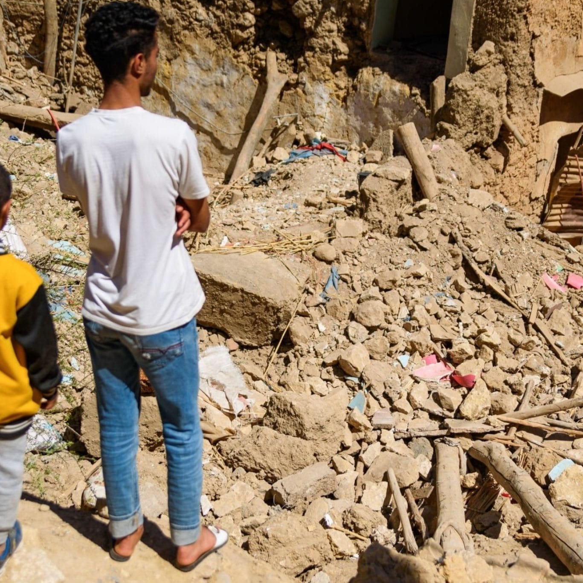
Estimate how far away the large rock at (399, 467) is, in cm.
472.3
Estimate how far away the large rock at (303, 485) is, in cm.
447.7
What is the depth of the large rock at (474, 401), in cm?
525.4
